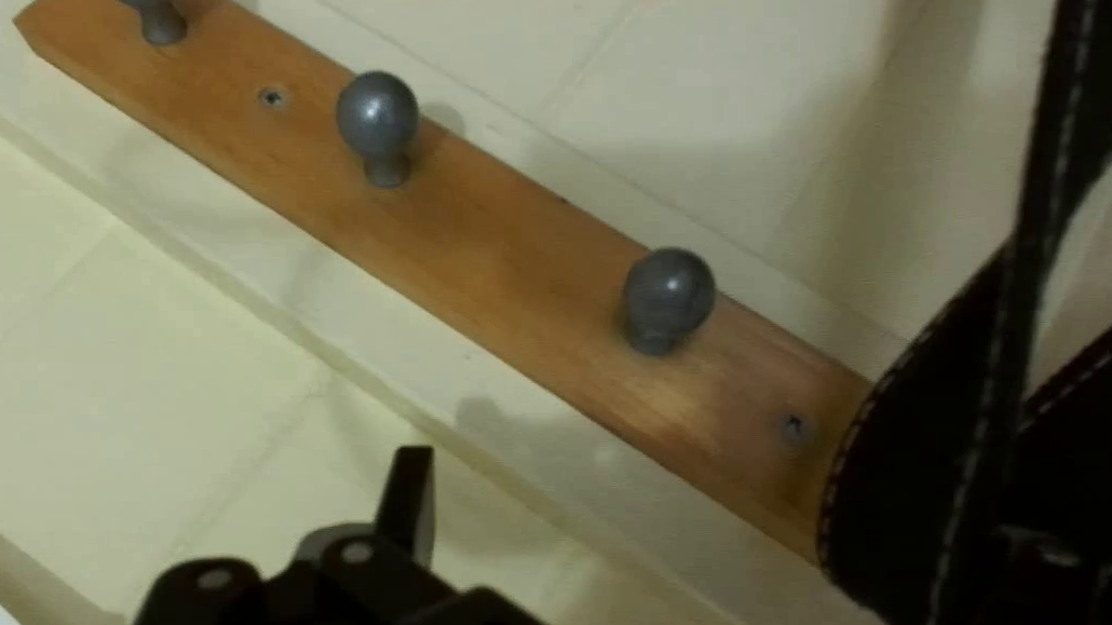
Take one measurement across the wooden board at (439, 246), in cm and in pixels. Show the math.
Actual size ≈ 4.4 cm
Endpoints: (407, 297), (495, 160)
Size in pixels = √((495 - 407)² + (297 - 160)²) = 163 px
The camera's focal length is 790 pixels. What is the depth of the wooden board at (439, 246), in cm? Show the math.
Depth = focal length × actual size / size in pixels = 790 × 4.4 / 163 = 21.3 cm
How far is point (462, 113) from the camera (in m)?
0.241
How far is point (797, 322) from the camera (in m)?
0.211
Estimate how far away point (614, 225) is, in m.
0.223
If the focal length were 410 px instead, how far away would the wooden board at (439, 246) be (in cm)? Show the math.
Depth = focal length × actual size / size in pixels = 410 × 4.4 / 163 = 11.1 cm
